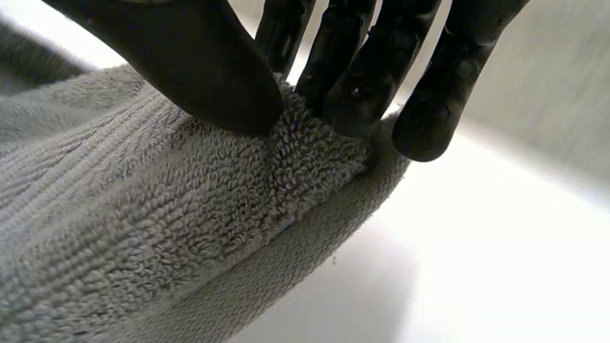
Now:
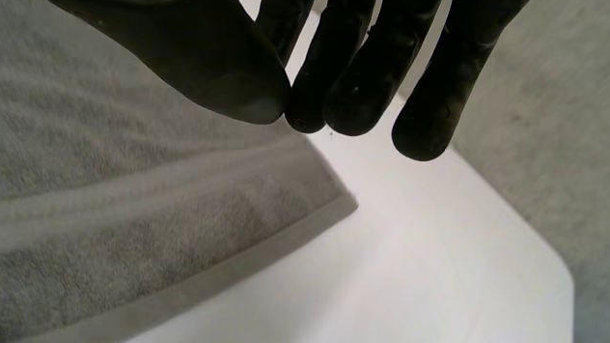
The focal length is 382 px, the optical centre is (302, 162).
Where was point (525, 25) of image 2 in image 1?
out of view
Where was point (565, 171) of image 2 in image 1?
out of view
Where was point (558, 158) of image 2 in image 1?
out of view
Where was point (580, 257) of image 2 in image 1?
out of view
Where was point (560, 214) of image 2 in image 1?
out of view
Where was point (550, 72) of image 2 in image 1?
[605, 31]
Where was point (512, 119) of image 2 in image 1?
[572, 102]
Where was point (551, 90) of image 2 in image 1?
out of view
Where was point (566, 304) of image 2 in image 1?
out of view
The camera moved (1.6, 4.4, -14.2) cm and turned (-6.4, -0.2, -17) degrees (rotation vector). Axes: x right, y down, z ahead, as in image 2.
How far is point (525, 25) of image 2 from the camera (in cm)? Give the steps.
Same point in image 1: out of view, so can't triangulate
Estimated depth ≈ 55.4 cm
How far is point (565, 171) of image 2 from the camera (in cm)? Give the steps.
Same point in image 1: out of view, so can't triangulate
Estimated depth ≈ 57.8 cm
